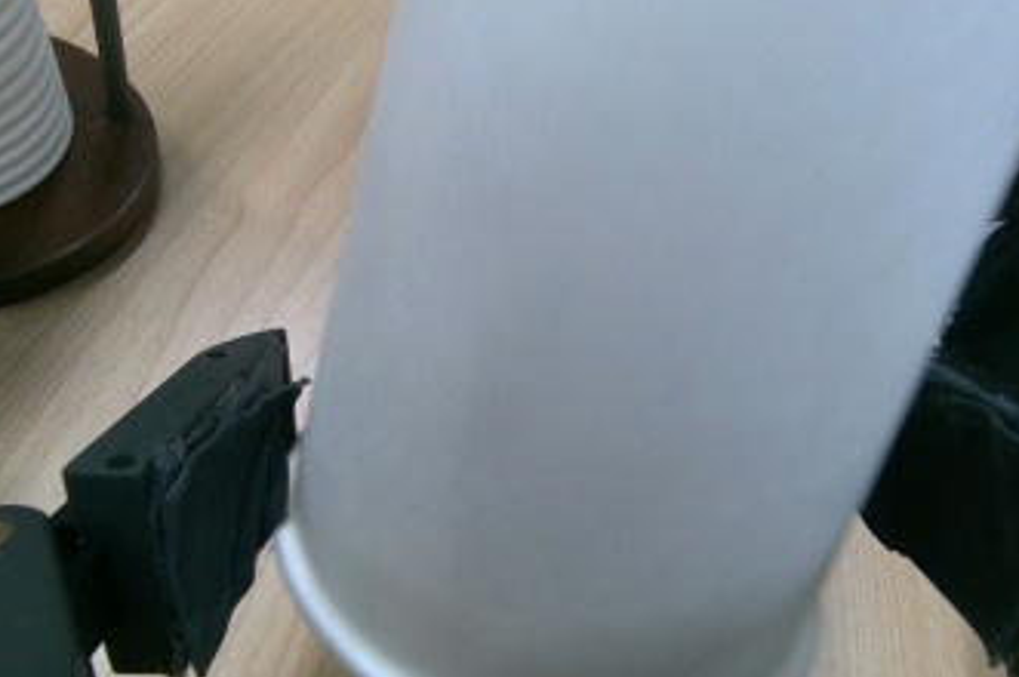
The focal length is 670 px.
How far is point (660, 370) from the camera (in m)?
0.060
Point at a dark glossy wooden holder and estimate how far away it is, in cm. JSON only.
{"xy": [50, 232], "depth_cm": 17.2}
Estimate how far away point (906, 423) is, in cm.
8.7
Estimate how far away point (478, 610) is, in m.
0.074
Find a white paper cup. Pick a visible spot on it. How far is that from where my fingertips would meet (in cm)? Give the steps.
Where the fingertips would meet: at (558, 369), depth ≈ 11.2 cm
White paper cup: at (688, 173), depth ≈ 5.4 cm
Forward = object depth − fingertip depth = 5.4 − 11.2 = -5.8 cm
Right of the fingertips ≈ 0.5 cm
Down from the fingertips ≈ -1.7 cm
Distance = √(forward² + right² + down²) = √((-5.8)² + 0.5² + (-1.7)²) = 6.1 cm
